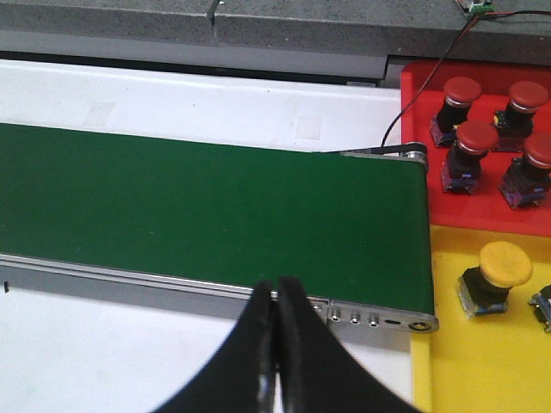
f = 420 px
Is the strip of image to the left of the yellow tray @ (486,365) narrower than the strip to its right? No
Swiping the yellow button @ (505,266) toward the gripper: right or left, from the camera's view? Left
